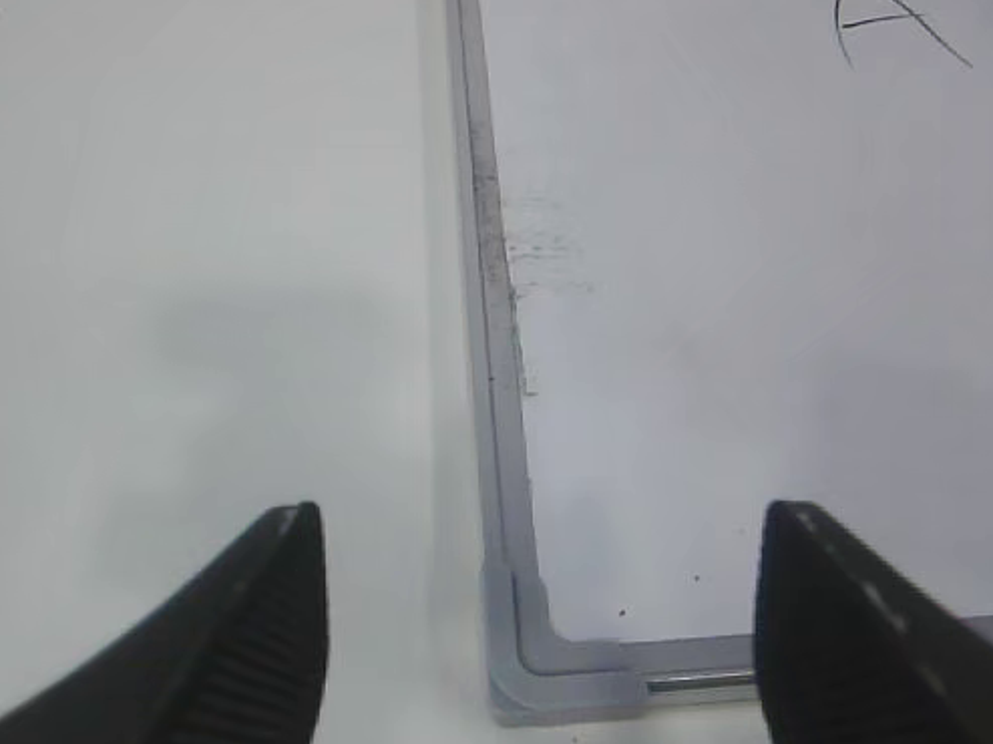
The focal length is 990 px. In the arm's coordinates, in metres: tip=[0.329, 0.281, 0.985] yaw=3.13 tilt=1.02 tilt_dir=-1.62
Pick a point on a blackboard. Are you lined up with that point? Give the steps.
Blackboard: pixel (519, 469)
Going straight down, the gripper lands: below the image
Offset right in the image ≈ 0.008 m
Offset up in the image ≈ 0.118 m
Image right, in the arm's axes = (cos(yaw), sin(yaw)) = (cos(3.13), sin(3.13)) = (-1.000, 0.012)
Image up, in the arm's axes = (-sin(yaw), cos(yaw)) = (-0.012, -1.000)
Move = offset right × image right + offset up × image up = 0.008 × (-1.000, 0.012) + 0.118 × (-0.012, -1.000) = (-0.009, -0.118) m
Goal = tip + move = (0.329, 0.281) + (-0.009, -0.118) = (0.320, 0.163) m
Length of the move = √((-0.009)² + (-0.118)²) = 0.118 m
Lined up (within 0.02 m)? 0.118 ≥ 0.02, so no
